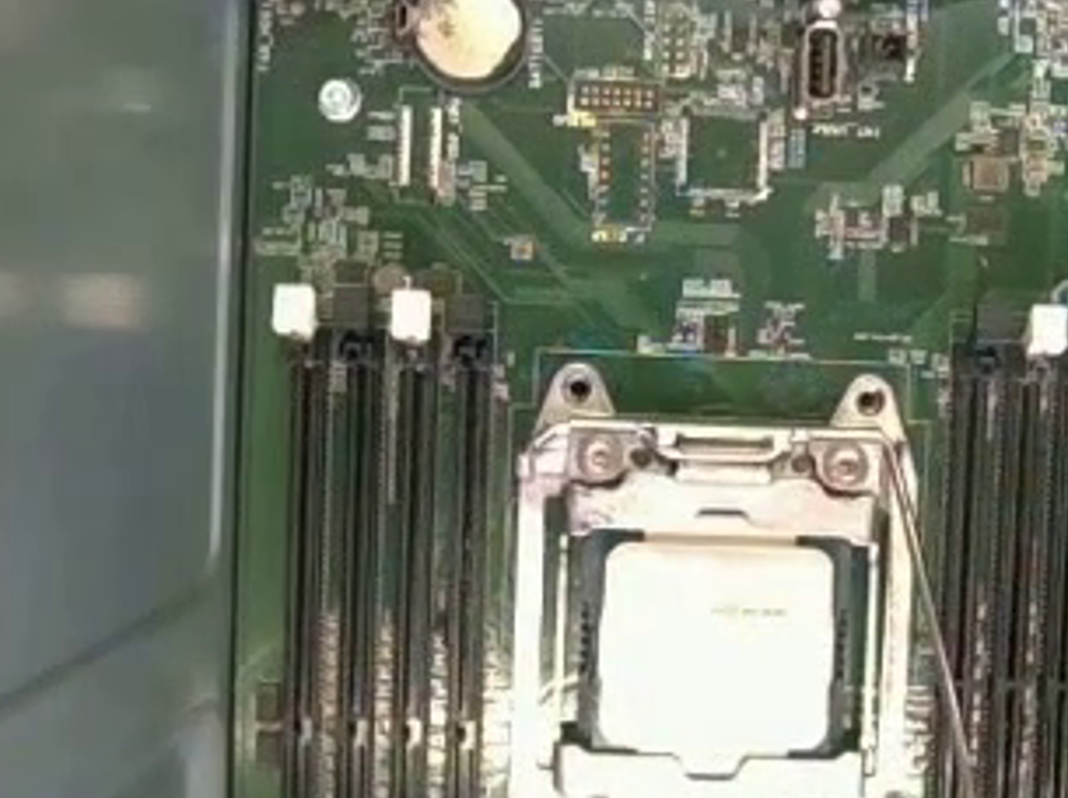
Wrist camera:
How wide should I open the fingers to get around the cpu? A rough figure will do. 5 centimetres
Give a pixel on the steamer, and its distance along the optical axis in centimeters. no steamer in this image
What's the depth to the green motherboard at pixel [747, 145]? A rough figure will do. 27 centimetres
